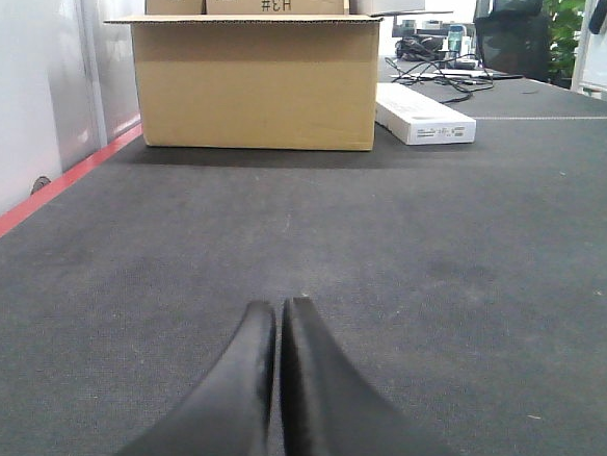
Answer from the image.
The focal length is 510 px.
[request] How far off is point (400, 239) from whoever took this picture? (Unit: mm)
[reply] about 617 millimetres
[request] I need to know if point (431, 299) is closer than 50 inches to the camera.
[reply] yes
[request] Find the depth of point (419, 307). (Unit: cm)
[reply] about 47.9 centimetres
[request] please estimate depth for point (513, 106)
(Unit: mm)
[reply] about 1460 millimetres
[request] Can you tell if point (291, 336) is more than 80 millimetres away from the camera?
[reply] yes
